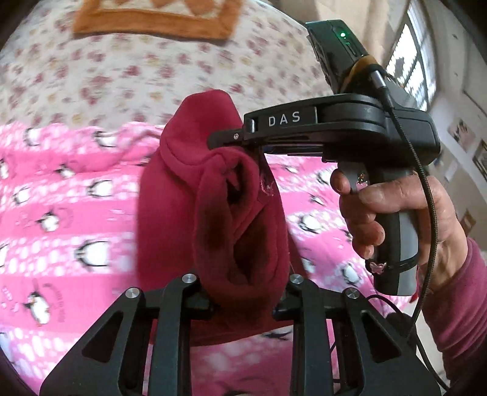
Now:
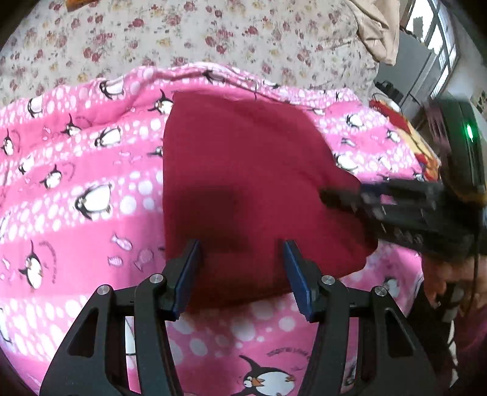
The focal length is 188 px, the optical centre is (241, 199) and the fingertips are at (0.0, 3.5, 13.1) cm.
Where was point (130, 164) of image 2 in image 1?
[123, 223]
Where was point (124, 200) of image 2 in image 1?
[120, 259]
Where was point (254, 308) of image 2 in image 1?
[227, 347]
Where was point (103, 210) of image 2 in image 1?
[102, 265]
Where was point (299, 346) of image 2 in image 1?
[264, 375]
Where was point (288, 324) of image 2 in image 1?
[254, 358]
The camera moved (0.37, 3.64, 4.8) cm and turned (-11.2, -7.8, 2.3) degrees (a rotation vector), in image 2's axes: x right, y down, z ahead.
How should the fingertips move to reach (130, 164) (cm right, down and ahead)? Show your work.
In image 1: (123, 223)
Lens distortion: too large to triangulate
Estimated depth ≈ 20.2 cm
Right of the camera ≈ -13.8 cm
Down from the camera ≈ -4.3 cm
From the fingertips = (right, down, depth) - fingertips = (-13.8, -4.3, 20.2) - (0.0, 3.5, 13.1) = (-13.8, -7.8, 7.1) cm
If I closed now, would that point be between the fingertips? no
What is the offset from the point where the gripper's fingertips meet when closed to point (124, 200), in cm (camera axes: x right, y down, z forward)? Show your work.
In image 1: (120, 259)
Lens distortion: too large to triangulate
Estimated depth ≈ 16.5 cm
Right of the camera ≈ -11.9 cm
Down from the camera ≈ 0.1 cm
From the fingertips = (right, down, depth) - fingertips = (-11.9, 0.1, 16.5) - (0.0, 3.5, 13.1) = (-11.9, -3.4, 3.4) cm
If I closed now, would that point be between the fingertips? no
